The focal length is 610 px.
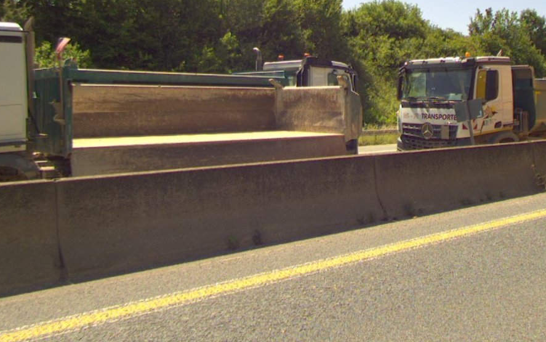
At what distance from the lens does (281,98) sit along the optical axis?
14695mm

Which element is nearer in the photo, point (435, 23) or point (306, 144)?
point (306, 144)

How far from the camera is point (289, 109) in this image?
14.6 metres

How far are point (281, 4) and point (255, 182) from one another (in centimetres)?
3526

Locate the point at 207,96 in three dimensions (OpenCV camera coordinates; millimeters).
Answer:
(-1456, -1604, 13638)

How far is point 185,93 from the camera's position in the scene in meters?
13.3

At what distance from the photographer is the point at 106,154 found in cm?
983

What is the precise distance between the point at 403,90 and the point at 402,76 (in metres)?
0.50

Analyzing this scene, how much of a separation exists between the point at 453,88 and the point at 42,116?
10.4 m

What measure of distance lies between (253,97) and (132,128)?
121 inches

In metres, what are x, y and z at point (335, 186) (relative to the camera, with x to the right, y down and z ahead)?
(0.76, 0.17, 7.42)

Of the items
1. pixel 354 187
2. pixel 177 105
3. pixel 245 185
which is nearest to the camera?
pixel 245 185

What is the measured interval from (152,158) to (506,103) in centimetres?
882

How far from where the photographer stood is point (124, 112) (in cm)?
1256

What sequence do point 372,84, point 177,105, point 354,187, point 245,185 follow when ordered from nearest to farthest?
point 245,185
point 354,187
point 177,105
point 372,84

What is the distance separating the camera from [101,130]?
12.3m

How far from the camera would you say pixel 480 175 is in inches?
366

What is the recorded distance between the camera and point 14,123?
29.7ft

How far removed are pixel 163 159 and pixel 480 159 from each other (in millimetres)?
5144

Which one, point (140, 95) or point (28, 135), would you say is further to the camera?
point (140, 95)

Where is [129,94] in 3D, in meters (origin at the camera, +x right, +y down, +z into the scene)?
(-2.91, -1.50, 12.52)

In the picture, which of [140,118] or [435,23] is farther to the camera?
[435,23]

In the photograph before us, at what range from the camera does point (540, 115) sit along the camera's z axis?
15.5 m
